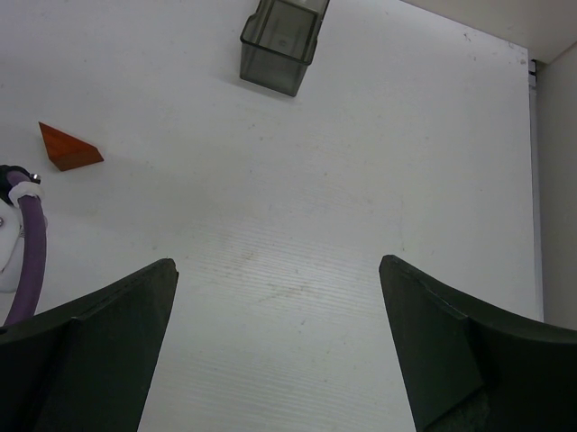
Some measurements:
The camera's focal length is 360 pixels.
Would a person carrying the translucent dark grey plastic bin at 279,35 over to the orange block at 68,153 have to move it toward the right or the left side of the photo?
left

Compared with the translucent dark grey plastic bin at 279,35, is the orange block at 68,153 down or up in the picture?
down

